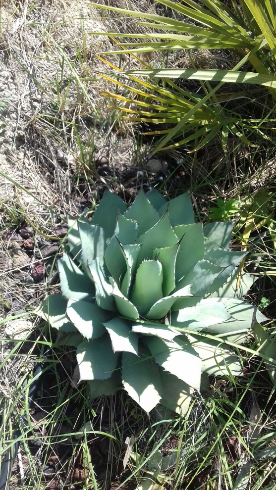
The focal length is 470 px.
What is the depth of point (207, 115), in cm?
110.5
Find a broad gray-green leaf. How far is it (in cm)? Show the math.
Position in the image: (141, 380)
Opposite edges: (128, 352), (153, 408)
Size in the image = √((153 - 128)² + (408 - 352)²) = 61 px
True size ≈ 12.1 cm
Distance = focal length · true size / size in the image = 470 · 12.1 / 61 = 93.2 cm
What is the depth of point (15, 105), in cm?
113.1
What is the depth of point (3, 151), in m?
1.120
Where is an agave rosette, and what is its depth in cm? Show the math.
Position in the image: (149, 300)
Opposite edges: (118, 197), (183, 413)
Size in the image = √((183 - 118)² + (413 - 197)²) = 226 px
True size ≈ 45.7 cm
Distance = focal length · true size / size in the image = 470 · 45.7 / 226 = 95.0 cm
